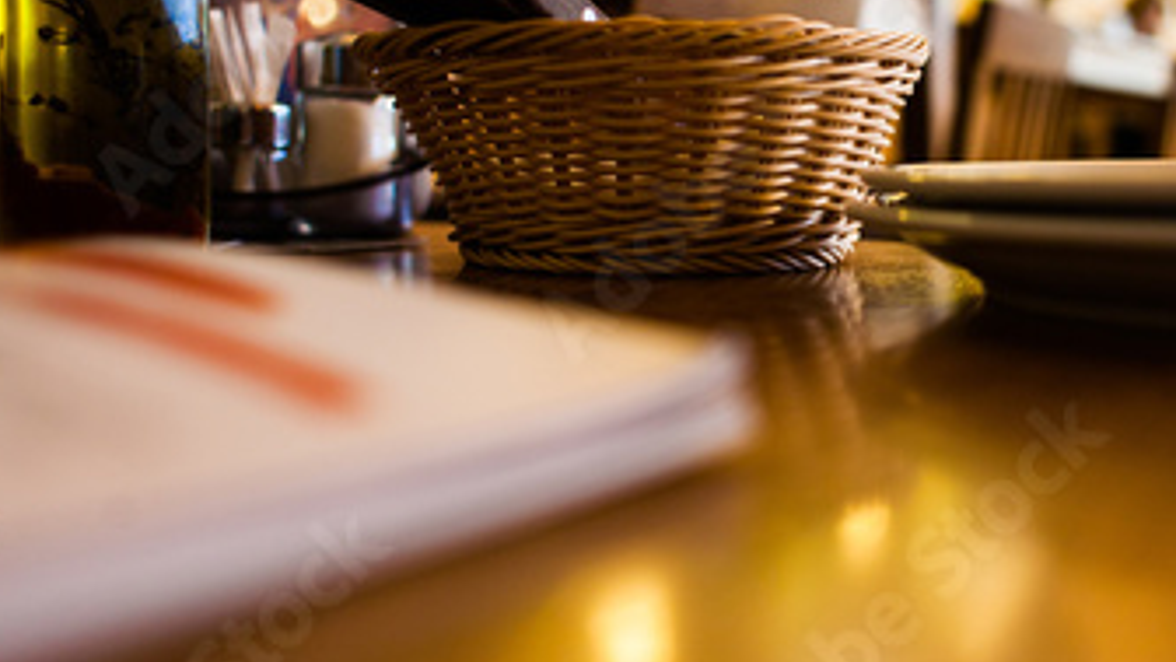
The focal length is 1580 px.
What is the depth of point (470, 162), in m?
0.578
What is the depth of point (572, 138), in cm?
54.8
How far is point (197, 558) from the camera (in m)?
0.237
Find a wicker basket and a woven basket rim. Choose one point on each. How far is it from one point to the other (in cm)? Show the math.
Wicker basket: at (652, 138), depth ~ 54.1 cm
Woven basket rim: at (649, 36), depth ~ 52.6 cm
Offset in the image plane ~ 3.4 cm
Depth offset = 54.1 - 52.6 = 1.5 cm
Distance = sqrt(offset in the image plane**2 + depth offset**2) = sqrt(3.4**2 + 1.5**2) = 3.7 cm
